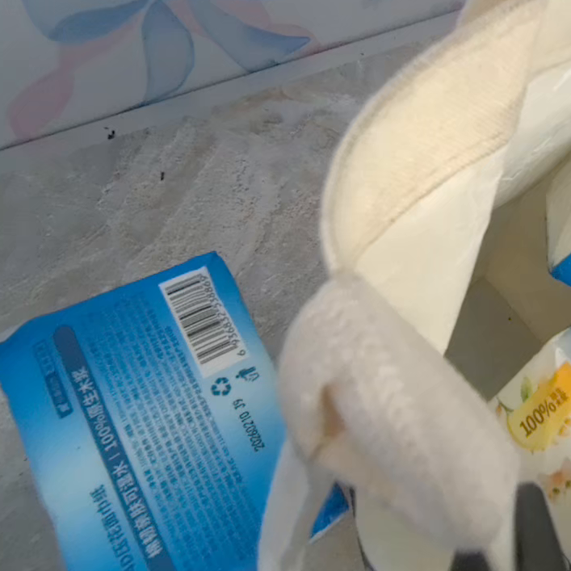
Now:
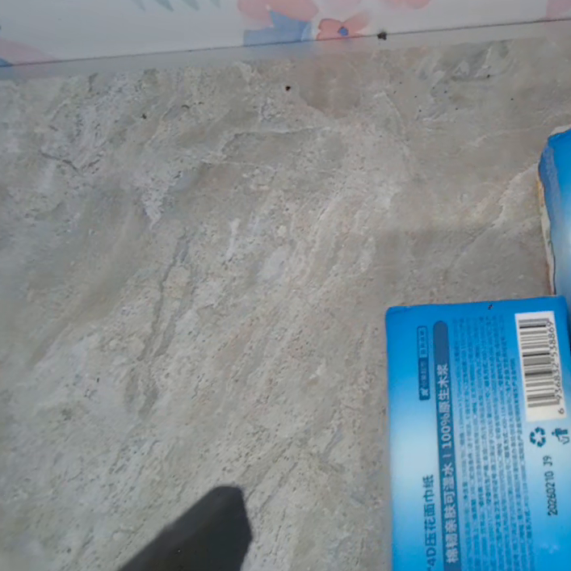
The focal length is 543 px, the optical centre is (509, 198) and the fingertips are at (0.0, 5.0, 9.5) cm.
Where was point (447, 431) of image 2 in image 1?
out of view
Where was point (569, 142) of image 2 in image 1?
[17, 353]
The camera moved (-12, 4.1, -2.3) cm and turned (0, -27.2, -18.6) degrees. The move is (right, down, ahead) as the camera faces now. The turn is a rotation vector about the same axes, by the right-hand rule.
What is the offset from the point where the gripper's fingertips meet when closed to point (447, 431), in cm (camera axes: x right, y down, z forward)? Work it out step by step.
Same point in image 1: out of view, so can't triangulate
Depth by eye: about 23.9 cm
Right of the camera: about -2.7 cm
Down from the camera: about 9.6 cm
Offset = (right, down, depth) - fingertips = (-2.7, 9.6, 23.9) - (0.0, 5.0, 9.5) = (-2.7, 4.6, 14.4) cm
Between the fingers? no
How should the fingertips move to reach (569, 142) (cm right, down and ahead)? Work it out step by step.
Same point in image 1: (17, 353)
Lens distortion: small
Without the rotation = (17, 353) rotated by (0, 27.2, 18.6) degrees = (345, 226)
Parallax in x = 345 - 569 = -224 px
Pixels from centre = 345 - 509 = -164 px
Depth = (focal length * move right - pixels from centre * move ahead) / parallax = (543 * (-12) - (-164) * (-2.3)) / (-224) = (-6516 - 377.2) / (-224) = -6893.2 / (-224) = 30.8 cm
Right of the camera: about 3.4 cm
Down from the camera: about -3.0 cm
Offset = (right, down, depth) - fingertips = (3.4, -3.0, 30.8) - (0.0, 5.0, 9.5) = (3.4, -8.0, 21.3) cm
Between the fingers? no
